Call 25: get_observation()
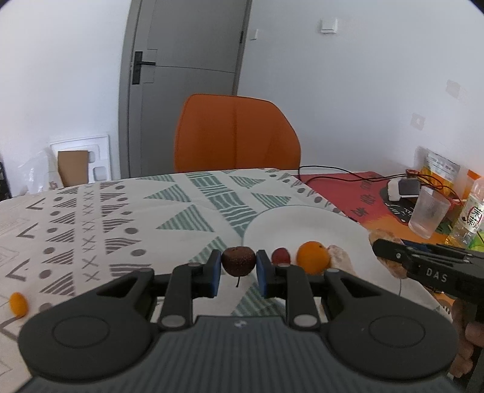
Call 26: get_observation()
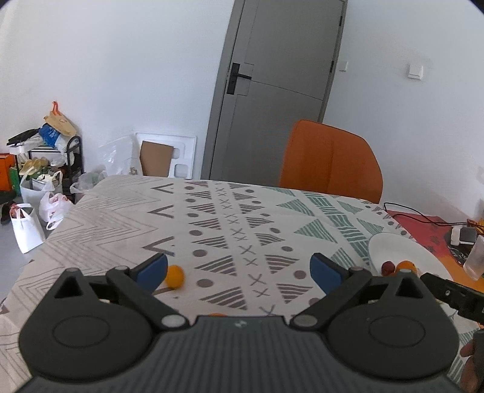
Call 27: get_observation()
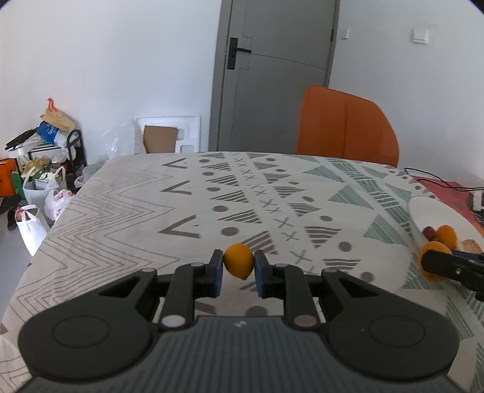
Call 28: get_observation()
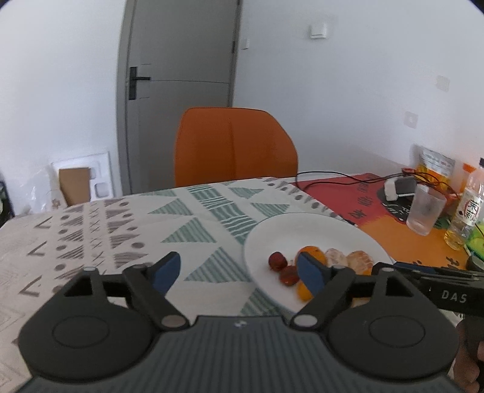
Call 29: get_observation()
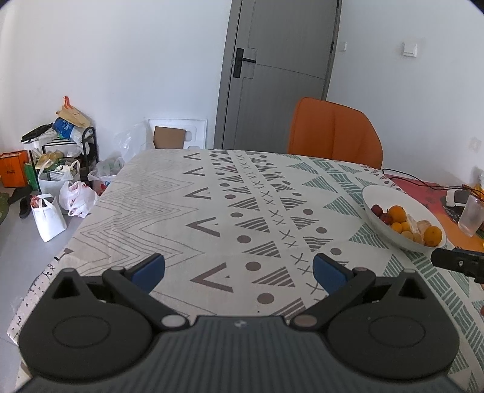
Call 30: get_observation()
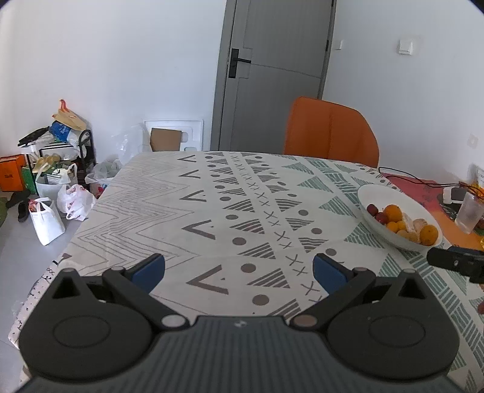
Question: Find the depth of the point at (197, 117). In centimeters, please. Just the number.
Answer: 163.9

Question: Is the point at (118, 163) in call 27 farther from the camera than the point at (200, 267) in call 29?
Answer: Yes.

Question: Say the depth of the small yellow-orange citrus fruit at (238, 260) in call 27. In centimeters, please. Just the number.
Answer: 13.4

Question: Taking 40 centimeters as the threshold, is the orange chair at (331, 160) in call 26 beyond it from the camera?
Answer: Yes.

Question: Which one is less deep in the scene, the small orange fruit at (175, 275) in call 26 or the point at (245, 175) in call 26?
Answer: small orange fruit at (175, 275) in call 26

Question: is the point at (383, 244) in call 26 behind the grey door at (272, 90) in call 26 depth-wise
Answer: No.

